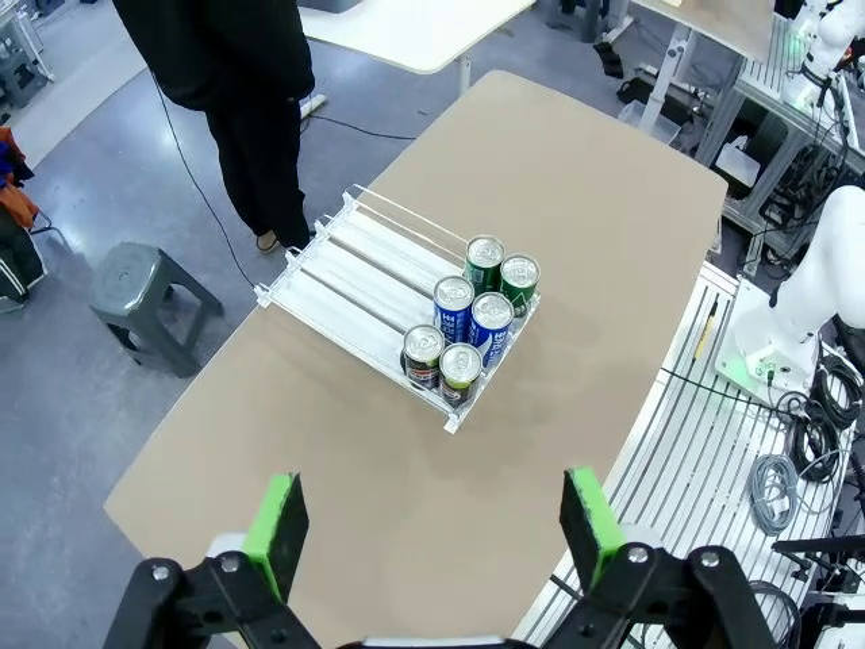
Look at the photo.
What's the grasp width for the black-grey can at [521, 271], in meters? Answer: about 0.044 m
I'm about to grab the dark can at [461, 358]. How wide is it, in meters? Answer: about 0.042 m
please estimate depth for the blue beverage can at [491, 310]
Answer in meters. Answer: about 0.591 m
What would you say the width of the blue beverage can at [491, 310] is, in meters? Answer: about 0.045 m
What's the z-distance of the black-grey can at [521, 271] from the camera, in meters? Answer: about 0.617 m
